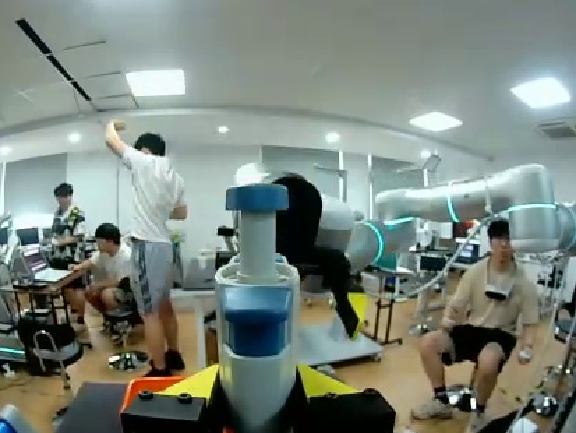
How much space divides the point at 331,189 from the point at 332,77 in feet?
10.849

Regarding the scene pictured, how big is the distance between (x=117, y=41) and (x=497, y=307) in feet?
10.432

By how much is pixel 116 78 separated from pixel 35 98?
3.479 feet

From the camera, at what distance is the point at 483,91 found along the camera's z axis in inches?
103.32

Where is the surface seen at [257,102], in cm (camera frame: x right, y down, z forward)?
(-36.8, -150.4, 368.6)

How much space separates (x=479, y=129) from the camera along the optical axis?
3.906 m

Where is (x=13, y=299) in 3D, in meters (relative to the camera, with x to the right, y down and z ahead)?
(-2.335, 0.624, 1.637)

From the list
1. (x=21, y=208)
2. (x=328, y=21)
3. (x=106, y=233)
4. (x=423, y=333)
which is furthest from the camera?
(x=21, y=208)

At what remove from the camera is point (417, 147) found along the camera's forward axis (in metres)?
5.226

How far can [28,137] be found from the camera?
9.835 feet

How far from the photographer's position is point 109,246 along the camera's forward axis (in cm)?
225.9

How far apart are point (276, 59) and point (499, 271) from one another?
245.6 centimetres

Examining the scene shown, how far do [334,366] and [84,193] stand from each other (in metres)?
5.006

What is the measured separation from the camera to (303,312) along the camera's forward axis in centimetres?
359.0

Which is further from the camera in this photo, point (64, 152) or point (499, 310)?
point (64, 152)

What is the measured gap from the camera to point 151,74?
244.5 cm

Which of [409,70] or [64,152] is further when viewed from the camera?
[64,152]

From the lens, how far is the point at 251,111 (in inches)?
148.85

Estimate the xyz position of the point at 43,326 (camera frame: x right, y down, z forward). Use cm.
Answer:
(-112.7, 47.5, 95.6)

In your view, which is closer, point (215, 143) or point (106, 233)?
point (106, 233)

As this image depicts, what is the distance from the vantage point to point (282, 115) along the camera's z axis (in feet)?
12.862

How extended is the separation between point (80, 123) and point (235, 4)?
2801mm

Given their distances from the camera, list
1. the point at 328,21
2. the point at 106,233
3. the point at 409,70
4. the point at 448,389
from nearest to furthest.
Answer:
the point at 448,389
the point at 328,21
the point at 106,233
the point at 409,70
